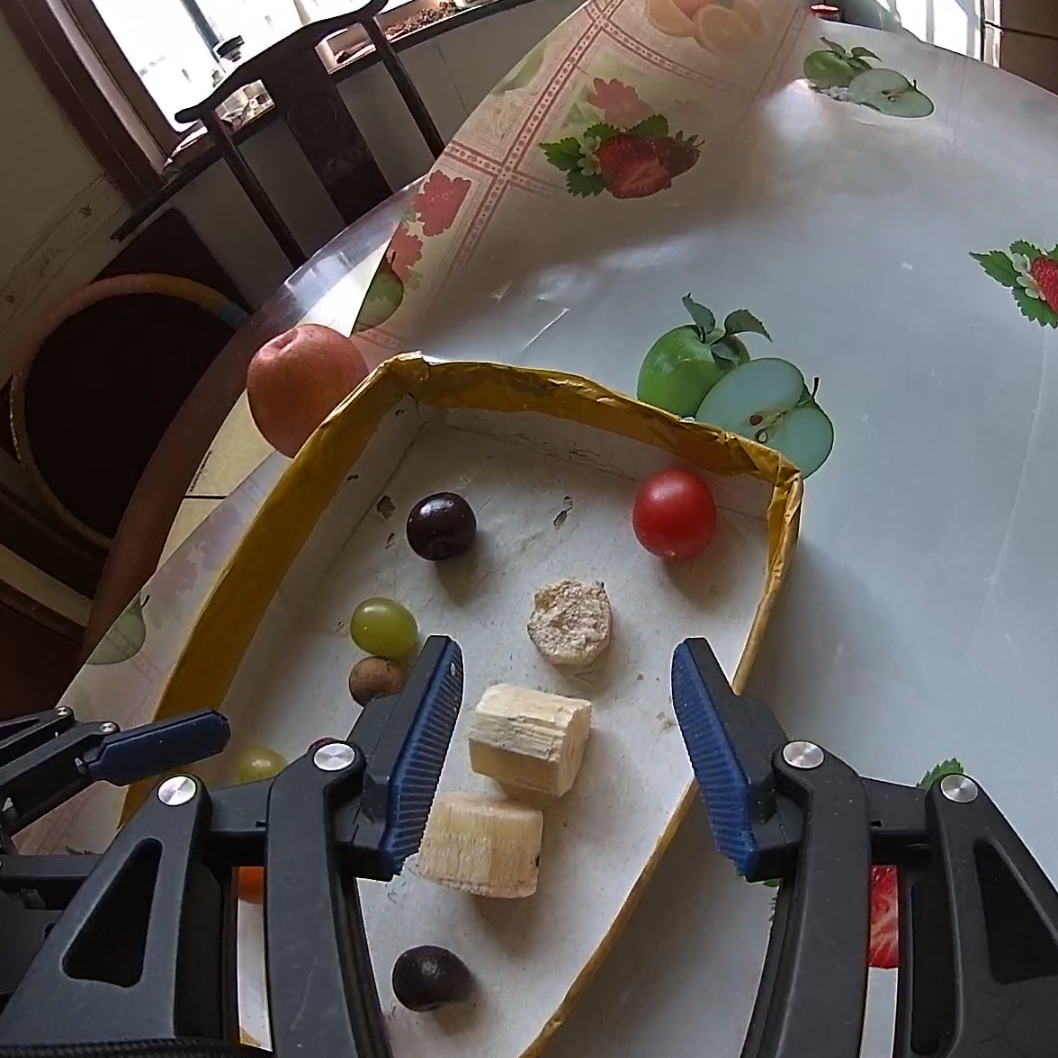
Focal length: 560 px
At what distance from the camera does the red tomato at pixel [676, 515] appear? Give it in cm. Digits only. 18.4
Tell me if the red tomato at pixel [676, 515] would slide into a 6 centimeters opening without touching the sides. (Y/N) Y
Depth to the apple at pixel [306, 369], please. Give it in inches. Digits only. 9.9
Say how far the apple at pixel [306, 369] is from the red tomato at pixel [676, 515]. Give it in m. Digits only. 0.194
